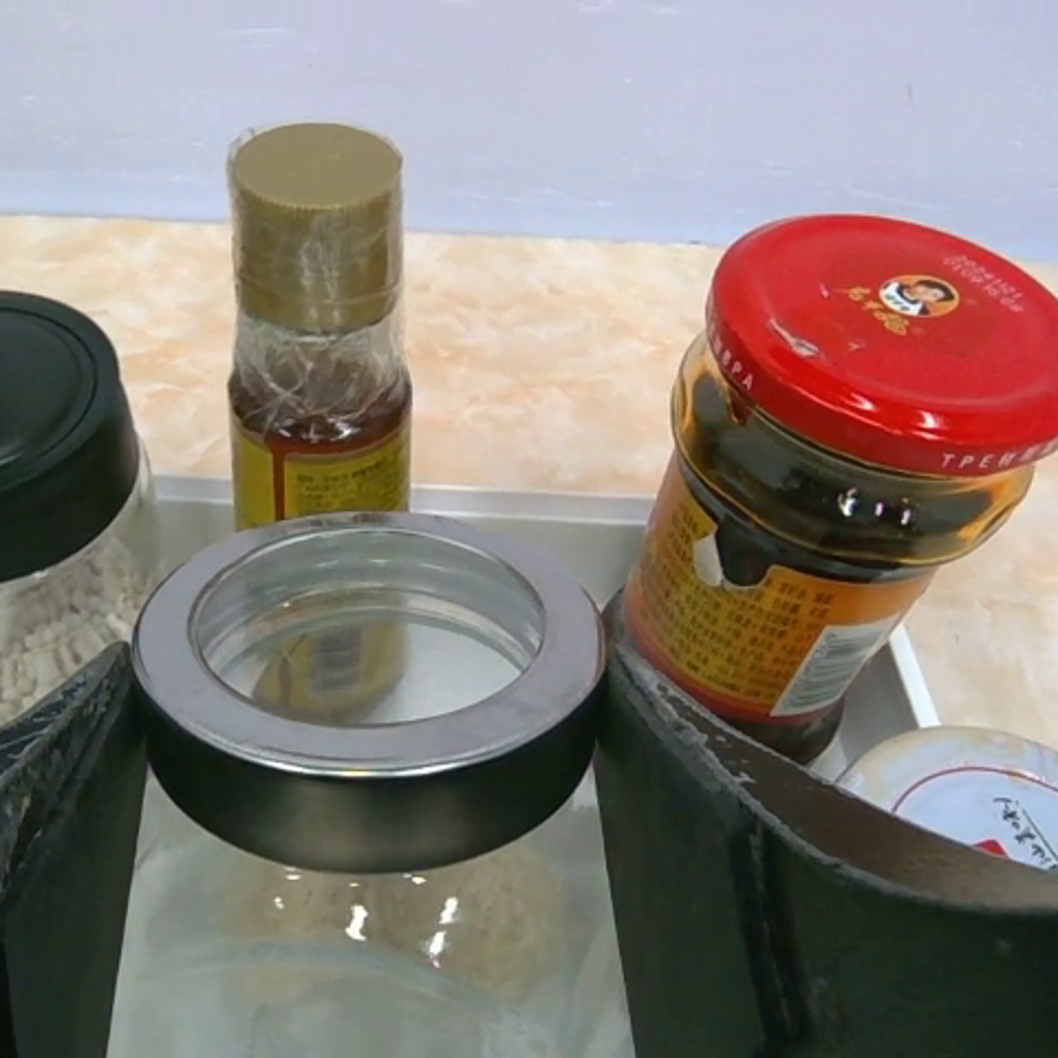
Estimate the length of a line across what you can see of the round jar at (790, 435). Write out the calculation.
Real size ≈ 6.0 cm
Opposite edges: (684, 358), (957, 556)
Apparent size = sqrt((957 - 684)^2 + (556 - 358)^2) = 337 px
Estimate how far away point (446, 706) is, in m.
0.143
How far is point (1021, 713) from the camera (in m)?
0.278
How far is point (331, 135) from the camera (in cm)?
16.3
